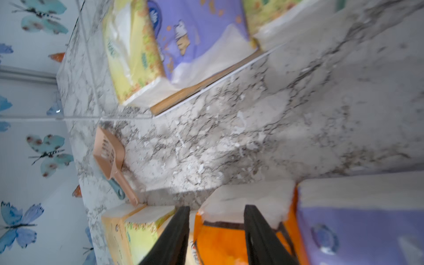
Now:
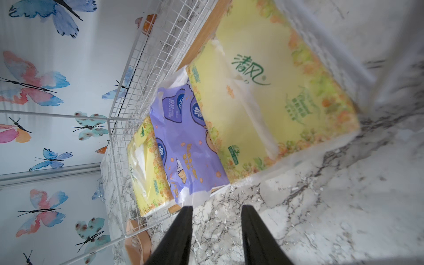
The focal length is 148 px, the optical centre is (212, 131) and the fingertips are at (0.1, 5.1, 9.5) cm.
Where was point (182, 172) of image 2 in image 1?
[183, 38]
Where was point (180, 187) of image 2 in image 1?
[176, 62]
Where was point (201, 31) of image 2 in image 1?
out of view
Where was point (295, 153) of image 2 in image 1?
out of view
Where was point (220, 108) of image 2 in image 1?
out of view
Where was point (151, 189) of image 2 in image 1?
[137, 65]
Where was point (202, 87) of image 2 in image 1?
out of view
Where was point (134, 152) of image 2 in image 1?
[113, 21]
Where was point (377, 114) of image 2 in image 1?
out of view
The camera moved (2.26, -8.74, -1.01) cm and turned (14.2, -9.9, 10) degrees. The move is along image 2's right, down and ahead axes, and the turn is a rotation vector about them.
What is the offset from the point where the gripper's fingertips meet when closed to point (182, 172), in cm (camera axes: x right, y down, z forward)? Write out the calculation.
In image 1: (183, 38)
Lens distortion: small, but non-square pixels can throw off triangulation
Depth ≈ 17.5 cm
Right of the camera ≈ -3.6 cm
Down from the camera ≈ 4.4 cm
From the fingertips = (right, down, depth) - fingertips = (-3.6, 4.4, 17.5) - (0.1, 5.1, 9.5) = (-3.7, -0.7, 8.0) cm
Between the fingers? no
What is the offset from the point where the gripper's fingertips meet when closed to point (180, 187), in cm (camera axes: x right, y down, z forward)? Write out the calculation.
In image 1: (176, 62)
Lens distortion: small, but non-square pixels can throw off triangulation
Depth ≈ 17.9 cm
Right of the camera ≈ -3.9 cm
Down from the camera ≈ 6.3 cm
From the fingertips = (right, down, depth) - fingertips = (-3.9, 6.3, 17.9) - (0.1, 5.1, 9.5) = (-4.0, 1.2, 8.4) cm
Between the fingers? no
